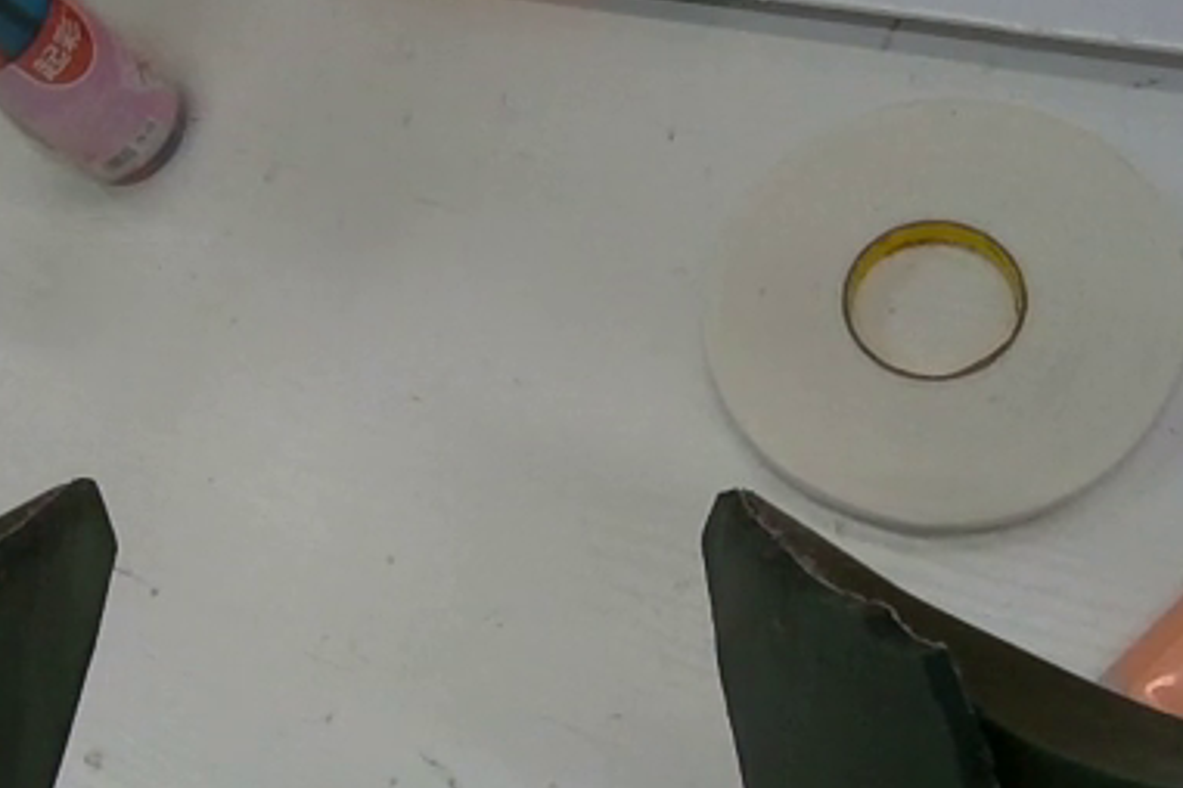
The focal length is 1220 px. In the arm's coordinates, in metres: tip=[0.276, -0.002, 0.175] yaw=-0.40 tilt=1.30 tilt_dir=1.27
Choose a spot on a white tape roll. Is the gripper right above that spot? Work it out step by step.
White tape roll: pixel (948, 308)
Where the gripper would land: (644, 702)
Gap right in the picture ~ 0.081 m
Gap up in the picture ~ 0.089 m
Picture right, in the arm's axes = (cos(yaw), sin(yaw)) = (cos(-0.40), sin(-0.40)) = (0.921, -0.389)
Picture up, in the arm's axes = (-sin(yaw), cos(yaw)) = (0.389, 0.921)
Move = gap right * picture right + gap up * picture up = 0.081 * (0.921, -0.389) + 0.089 * (0.389, 0.921) = (0.109, 0.050) m
Target = tip + move = (0.276, -0.002) + (0.109, 0.050) = (0.385, 0.048) m
Length of the move = sqrt(0.109**2 + 0.050**2) = 0.120 m
Lined up (within 0.02 m)? 0.120 >= 0.02, so no
